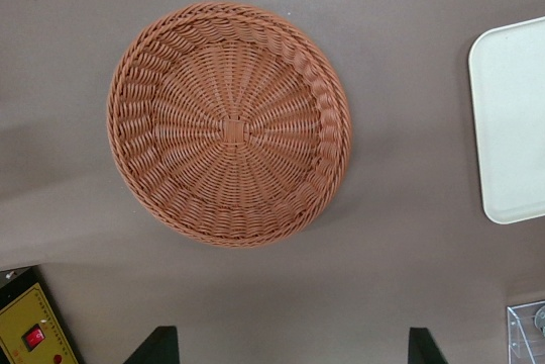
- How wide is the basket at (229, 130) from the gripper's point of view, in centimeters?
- Roughly 28.6 cm.
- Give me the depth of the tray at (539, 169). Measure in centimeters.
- Approximately 55.0 cm.
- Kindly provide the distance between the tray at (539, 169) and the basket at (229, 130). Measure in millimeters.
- I'd say 431 mm.
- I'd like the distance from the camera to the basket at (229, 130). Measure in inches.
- Close to 20.0 in.
